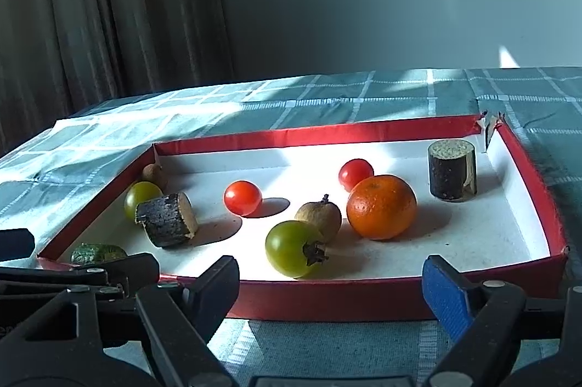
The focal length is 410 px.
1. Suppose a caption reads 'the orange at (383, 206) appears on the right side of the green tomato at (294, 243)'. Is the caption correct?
Yes
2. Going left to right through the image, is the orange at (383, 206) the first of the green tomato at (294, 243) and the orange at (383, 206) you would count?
No
